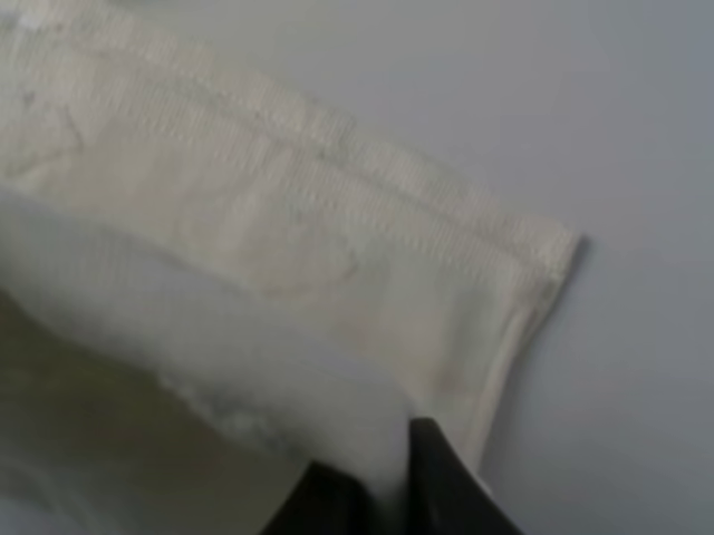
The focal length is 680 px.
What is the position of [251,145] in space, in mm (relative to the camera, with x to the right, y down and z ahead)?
(-36, -41, 224)

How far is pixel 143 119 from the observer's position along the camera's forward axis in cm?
22.2

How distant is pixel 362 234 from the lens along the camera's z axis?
0.22m

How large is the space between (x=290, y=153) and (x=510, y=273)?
0.271 feet

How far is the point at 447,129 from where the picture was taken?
9.19 inches

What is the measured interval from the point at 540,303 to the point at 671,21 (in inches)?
4.76

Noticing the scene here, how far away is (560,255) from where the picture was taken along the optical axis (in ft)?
0.75

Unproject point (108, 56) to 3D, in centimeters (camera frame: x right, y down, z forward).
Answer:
(-8.2, -7.0, 22.4)

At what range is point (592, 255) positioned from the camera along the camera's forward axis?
23.0cm

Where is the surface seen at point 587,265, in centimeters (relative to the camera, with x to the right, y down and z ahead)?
(7.6, -0.1, 22.9)

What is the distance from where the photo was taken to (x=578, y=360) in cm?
22.2

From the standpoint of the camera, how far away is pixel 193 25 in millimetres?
230

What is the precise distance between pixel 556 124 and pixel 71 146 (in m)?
0.16

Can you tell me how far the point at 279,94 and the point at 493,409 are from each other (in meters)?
0.12

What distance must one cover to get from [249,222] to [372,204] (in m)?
0.04

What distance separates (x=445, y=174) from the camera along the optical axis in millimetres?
229

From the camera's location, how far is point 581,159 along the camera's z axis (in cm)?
23.7

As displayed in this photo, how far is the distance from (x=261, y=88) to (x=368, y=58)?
38mm
